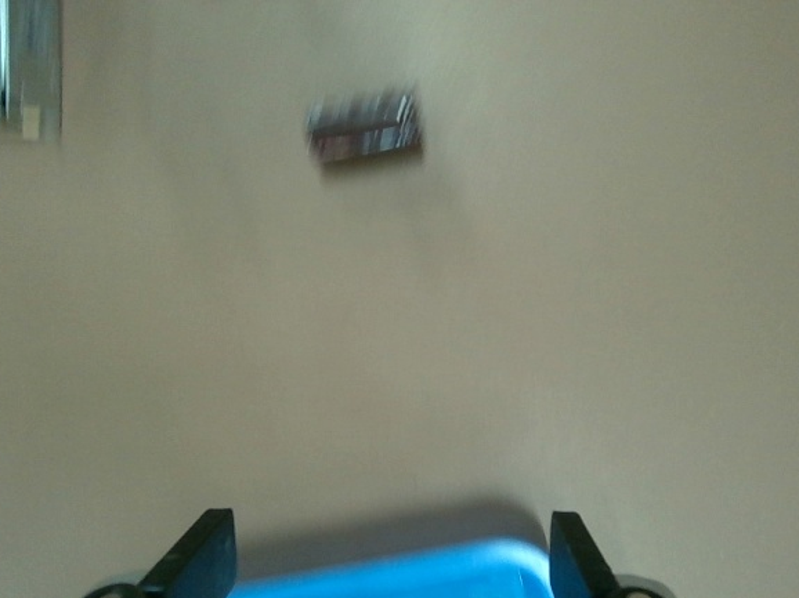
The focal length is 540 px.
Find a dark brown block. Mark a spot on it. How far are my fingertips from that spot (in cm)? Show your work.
Where the fingertips would meet: at (392, 539), depth ≈ 16.4 cm
Dark brown block: at (365, 127), depth ≈ 28.4 cm
Forward = object depth - fingertip depth = 28.4 - 16.4 = 12.0 cm
Right of the fingertips ≈ -2.2 cm
Down from the fingertips ≈ -17.4 cm
Straight-line distance = √(forward² + right² + down²) = √(12.0² + (-2.2)² + (-17.4)²) = 21.3 cm
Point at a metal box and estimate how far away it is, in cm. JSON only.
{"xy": [15, 62], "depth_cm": 28.5}
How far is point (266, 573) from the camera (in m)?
0.343
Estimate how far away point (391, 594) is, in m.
0.339
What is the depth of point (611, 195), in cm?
31.0
